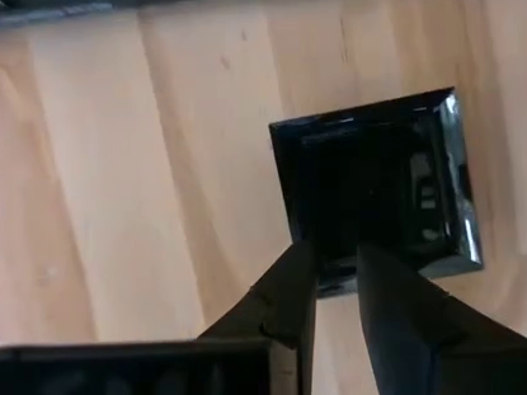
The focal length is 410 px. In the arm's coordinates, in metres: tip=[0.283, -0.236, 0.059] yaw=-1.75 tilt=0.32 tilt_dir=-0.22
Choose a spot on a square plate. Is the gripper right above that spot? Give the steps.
Square plate: at (381, 193)
Going straight down, the gripper lands at: (329, 239)
Offset right in the picture ≈ 0.017 m
Offset up in the picture ≈ 0.016 m
Picture right, in the arm's axes = (cos(yaw), sin(yaw)) = (cos(-1.75), sin(-1.75)) = (-0.178, -0.984)
Picture up, in the arm's axes = (-sin(yaw), cos(yaw)) = (0.984, -0.178)
Move = offset right · picture right + offset up · picture up = 0.017 · (-0.178, -0.984) + 0.016 · (0.984, -0.178) = (0.013, -0.020) m
New position = tip + move = (0.283, -0.236) + (0.013, -0.020) = (0.296, -0.256) m
Length of the move = √(0.013² + (-0.020)²) = 0.024 m
Lined up (within 0.02 m)? 0.024 ≥ 0.02, so no
